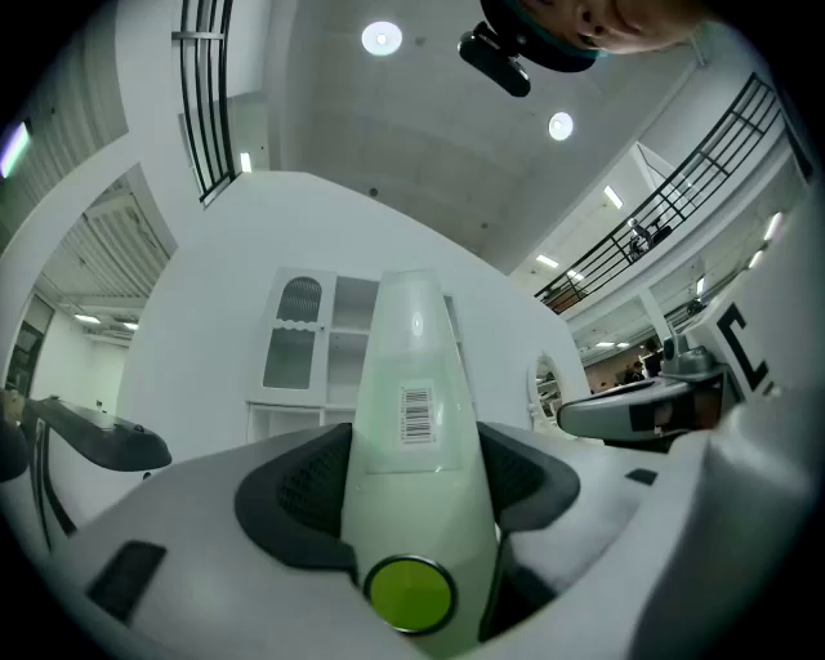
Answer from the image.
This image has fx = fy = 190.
- the barcode label width, estimated: 0.014 m.
- distance from camera to the barcode label: 0.086 m.
